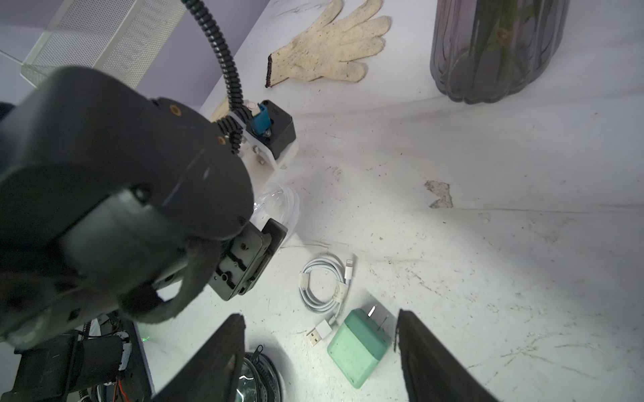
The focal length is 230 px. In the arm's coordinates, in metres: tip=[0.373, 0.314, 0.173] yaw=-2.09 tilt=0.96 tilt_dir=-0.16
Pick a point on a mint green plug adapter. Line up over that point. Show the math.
Mint green plug adapter: at (356, 349)
Where the gripper would land: (388, 313)
Offset right in the image ≈ -0.026 m
Offset up in the image ≈ -0.027 m
Image right, in the arm's axes = (cos(yaw), sin(yaw)) = (cos(-2.09), sin(-2.09)) = (-0.496, -0.868)
Image up, in the arm's axes = (-sin(yaw), cos(yaw)) = (0.868, -0.496)
Move = offset right * image right + offset up * image up = -0.026 * (-0.496, -0.868) + (-0.027) * (0.868, -0.496) = (-0.011, 0.036) m
New position = tip + move = (0.373, 0.314) + (-0.011, 0.036) = (0.362, 0.350) m
Distance to move = sqrt((-0.011)^2 + 0.036^2) = 0.038 m
Lined up already (within 0.02 m)? 0.038 >= 0.02, so no
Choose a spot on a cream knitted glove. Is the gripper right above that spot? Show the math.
Cream knitted glove: at (320, 52)
Where the gripper would land: (388, 313)
Offset right in the image ≈ -0.065 m
Offset up in the image ≈ 0.364 m
Image right, in the arm's axes = (cos(yaw), sin(yaw)) = (cos(-2.09), sin(-2.09)) = (-0.496, -0.868)
Image up, in the arm's axes = (-sin(yaw), cos(yaw)) = (0.868, -0.496)
Move = offset right * image right + offset up * image up = -0.065 * (-0.496, -0.868) + 0.364 * (0.868, -0.496) = (0.348, -0.124) m
New position = tip + move = (0.373, 0.314) + (0.348, -0.124) = (0.721, 0.190) m
Distance to move = sqrt(0.348^2 + (-0.124)^2) = 0.369 m
Lined up (within 0.02 m)? 0.369 >= 0.02, so no
